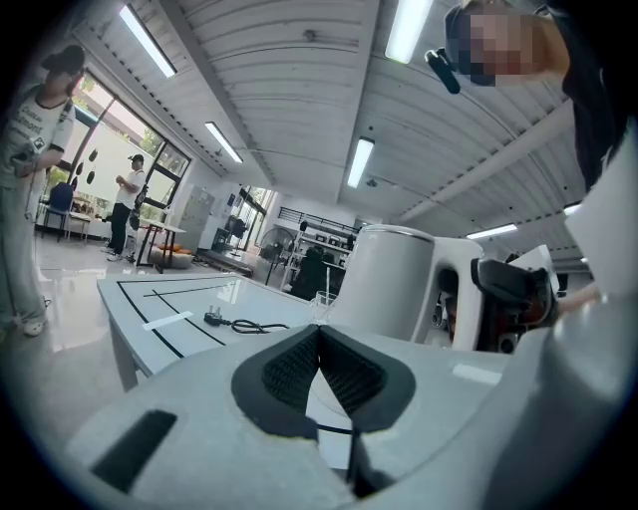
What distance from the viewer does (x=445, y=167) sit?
172.9 centimetres

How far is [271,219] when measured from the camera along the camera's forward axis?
439.0 cm

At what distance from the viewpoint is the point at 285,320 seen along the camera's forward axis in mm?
422

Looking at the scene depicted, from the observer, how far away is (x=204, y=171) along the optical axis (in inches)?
127.45

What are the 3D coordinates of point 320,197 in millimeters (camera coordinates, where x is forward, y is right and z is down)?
(4014, 52, -1493)

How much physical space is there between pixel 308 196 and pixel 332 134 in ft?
6.95

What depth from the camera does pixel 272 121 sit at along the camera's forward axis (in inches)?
75.52

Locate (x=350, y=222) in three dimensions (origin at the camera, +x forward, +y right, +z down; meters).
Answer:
(4.489, 0.973, -0.886)

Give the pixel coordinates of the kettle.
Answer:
(393, 285)

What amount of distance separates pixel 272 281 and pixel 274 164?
289.7cm

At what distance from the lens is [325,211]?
467.2 centimetres

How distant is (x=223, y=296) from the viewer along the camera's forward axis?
42.1 cm

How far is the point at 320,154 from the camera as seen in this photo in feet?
8.32

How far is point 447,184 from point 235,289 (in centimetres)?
326.4

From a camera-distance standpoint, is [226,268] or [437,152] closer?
[437,152]

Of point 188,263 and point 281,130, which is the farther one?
point 188,263

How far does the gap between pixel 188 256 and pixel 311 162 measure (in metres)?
3.20

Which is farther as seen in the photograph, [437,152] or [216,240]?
[216,240]
